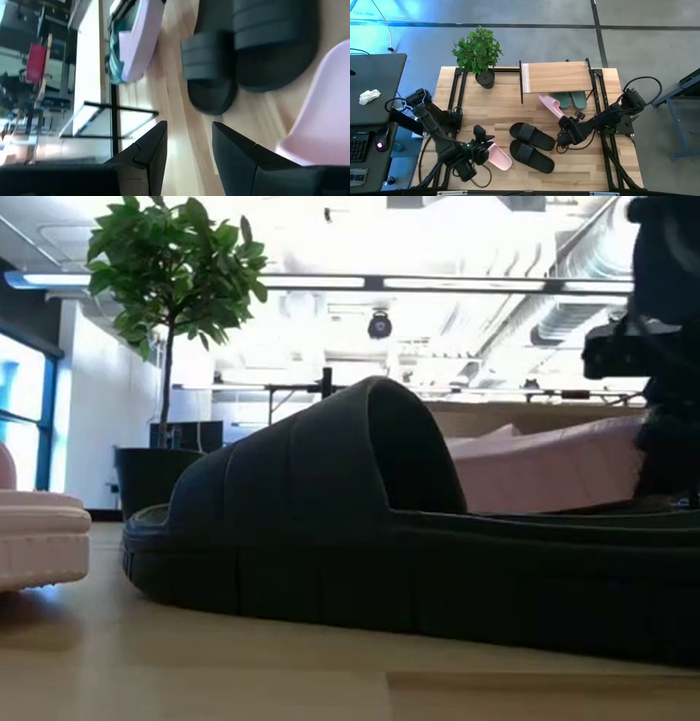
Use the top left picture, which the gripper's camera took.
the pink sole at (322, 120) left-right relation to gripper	right
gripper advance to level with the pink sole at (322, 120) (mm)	83
